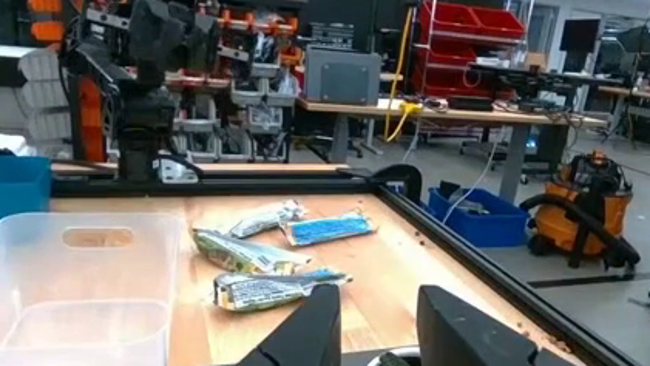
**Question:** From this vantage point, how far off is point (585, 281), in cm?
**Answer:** Approx. 251.0 cm

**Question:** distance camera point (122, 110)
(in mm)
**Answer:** Approx. 665 mm

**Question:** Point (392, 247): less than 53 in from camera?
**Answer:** Yes

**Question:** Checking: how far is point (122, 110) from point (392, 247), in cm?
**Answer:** Approx. 39.3 cm

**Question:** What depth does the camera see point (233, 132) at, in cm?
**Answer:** Approx. 242.2 cm

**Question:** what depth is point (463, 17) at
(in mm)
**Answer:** Approx. 4819 mm

